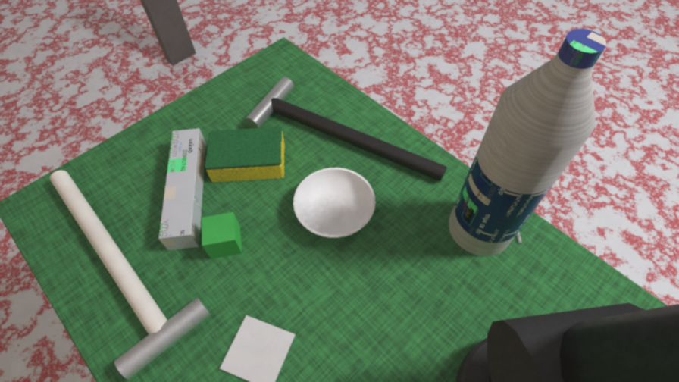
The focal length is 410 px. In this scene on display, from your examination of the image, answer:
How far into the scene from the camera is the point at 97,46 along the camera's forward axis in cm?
206.0

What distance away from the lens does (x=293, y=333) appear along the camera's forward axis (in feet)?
1.666

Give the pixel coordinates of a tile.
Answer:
(258,351)

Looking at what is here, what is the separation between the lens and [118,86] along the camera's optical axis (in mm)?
1899

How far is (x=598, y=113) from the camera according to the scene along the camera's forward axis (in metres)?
1.772

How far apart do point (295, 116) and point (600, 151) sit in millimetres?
1483

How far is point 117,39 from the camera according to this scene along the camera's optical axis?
6.849 feet

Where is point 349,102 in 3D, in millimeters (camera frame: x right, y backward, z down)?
(18, -727, -155)

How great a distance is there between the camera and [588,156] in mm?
1646

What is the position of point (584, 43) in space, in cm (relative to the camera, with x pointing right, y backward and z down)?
(19.3, -32.7, -11.6)

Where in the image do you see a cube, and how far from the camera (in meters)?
(221, 235), 0.539 meters

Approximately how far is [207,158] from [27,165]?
1.480 meters

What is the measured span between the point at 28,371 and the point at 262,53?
3.917 feet

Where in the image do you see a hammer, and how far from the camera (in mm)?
(129, 286), 520 mm

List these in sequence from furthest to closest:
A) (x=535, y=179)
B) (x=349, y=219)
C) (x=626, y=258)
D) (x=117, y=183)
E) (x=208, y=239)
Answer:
(x=626, y=258) > (x=117, y=183) > (x=349, y=219) > (x=208, y=239) > (x=535, y=179)

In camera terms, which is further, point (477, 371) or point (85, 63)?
point (85, 63)

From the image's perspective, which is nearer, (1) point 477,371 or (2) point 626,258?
(1) point 477,371

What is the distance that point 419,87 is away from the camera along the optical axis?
6.142 feet

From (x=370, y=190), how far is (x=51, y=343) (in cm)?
124.6

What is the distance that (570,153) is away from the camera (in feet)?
1.258
